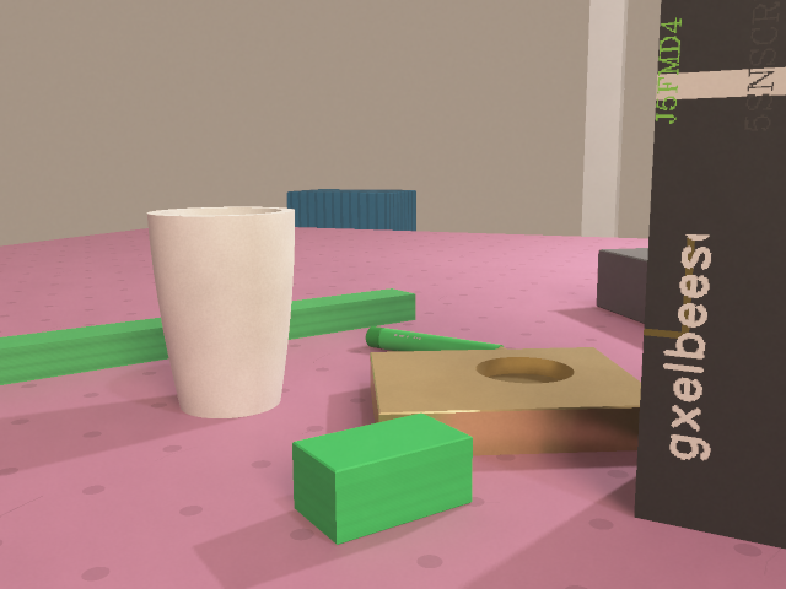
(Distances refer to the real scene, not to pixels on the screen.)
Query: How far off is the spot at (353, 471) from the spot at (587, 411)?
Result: about 4 inches
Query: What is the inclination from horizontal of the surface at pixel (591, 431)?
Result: about 90°
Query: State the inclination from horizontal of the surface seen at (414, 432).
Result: about 0°
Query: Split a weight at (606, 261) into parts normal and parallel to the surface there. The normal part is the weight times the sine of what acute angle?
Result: about 0°
